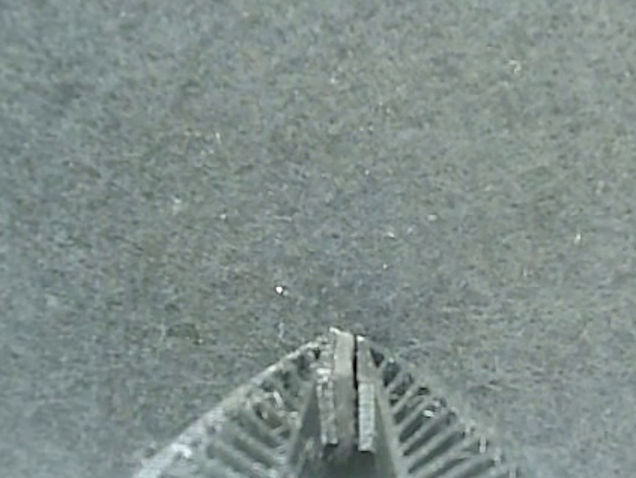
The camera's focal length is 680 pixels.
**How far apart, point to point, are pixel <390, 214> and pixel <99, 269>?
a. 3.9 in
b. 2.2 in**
b. 2.2 in

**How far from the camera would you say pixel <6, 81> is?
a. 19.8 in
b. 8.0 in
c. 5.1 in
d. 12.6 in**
c. 5.1 in

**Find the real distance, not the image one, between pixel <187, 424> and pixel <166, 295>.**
1.0 in

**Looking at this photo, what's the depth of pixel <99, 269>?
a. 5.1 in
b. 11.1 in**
a. 5.1 in

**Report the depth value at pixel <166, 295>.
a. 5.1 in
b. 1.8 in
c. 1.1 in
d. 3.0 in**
a. 5.1 in

